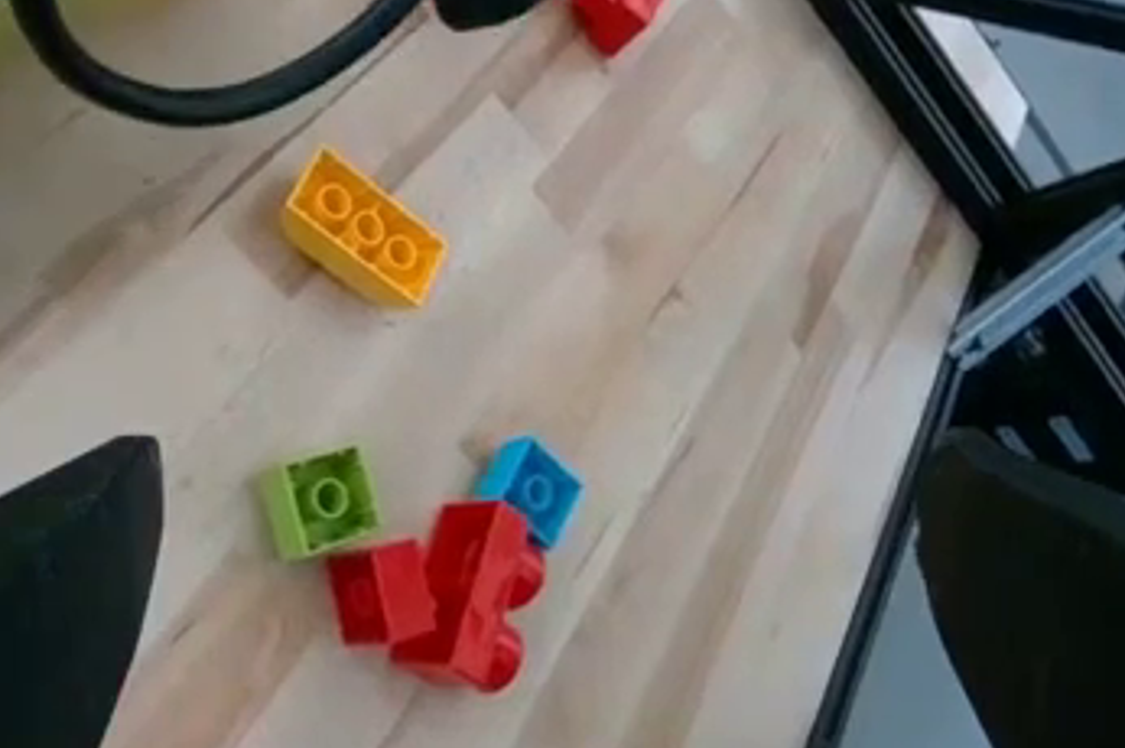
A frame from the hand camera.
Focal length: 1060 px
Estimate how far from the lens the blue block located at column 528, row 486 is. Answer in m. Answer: 0.405 m
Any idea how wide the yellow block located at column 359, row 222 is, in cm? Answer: 3.9 cm
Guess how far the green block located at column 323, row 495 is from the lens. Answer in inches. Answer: 14.3 in
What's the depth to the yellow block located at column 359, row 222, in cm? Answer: 40.0 cm
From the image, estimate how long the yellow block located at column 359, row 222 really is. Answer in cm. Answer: 6.4 cm
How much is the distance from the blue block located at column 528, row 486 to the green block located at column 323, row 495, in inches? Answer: 3.4 in
